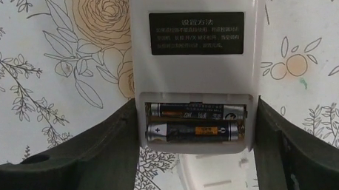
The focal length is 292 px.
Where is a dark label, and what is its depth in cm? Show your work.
Location: (195, 32)
Edge pixels: (150, 33), (243, 33)
Size in pixels = 243 - 150 = 93 px
Actual size: about 3.6 cm
Distance from the camera = focal length * actual size / size in pixels = 292 * 3.6 / 93 = 11.3 cm
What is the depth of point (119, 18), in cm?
14.2
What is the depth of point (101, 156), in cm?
8.4
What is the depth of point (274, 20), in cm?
14.3
